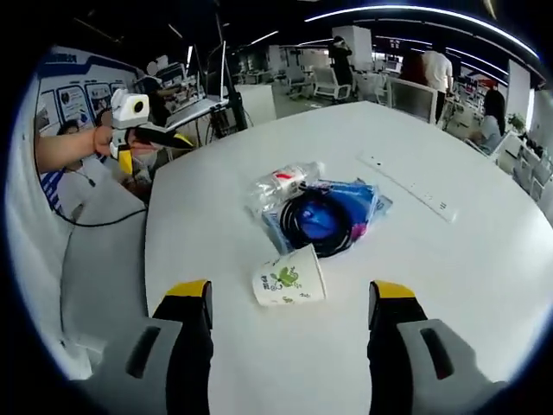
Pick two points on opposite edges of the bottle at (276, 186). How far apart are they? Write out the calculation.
Real size ≈ 17.1 cm
Opposite edges: (248, 201), (322, 164)
Apparent size = √((322 − 248)² + (201 − 164)²) = 83 px
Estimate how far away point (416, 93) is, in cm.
91.5
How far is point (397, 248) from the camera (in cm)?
25.0
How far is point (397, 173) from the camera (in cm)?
38.5
